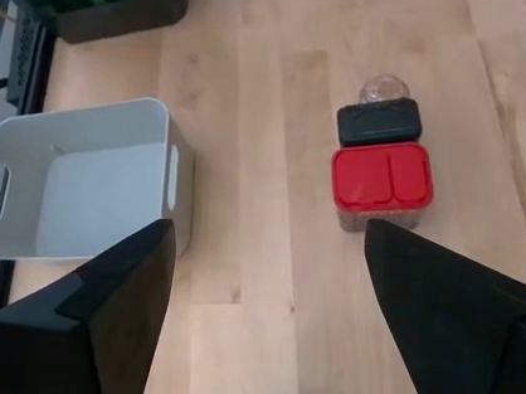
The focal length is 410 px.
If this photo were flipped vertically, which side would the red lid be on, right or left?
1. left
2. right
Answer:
2
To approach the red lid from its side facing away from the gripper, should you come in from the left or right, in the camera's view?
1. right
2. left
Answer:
1
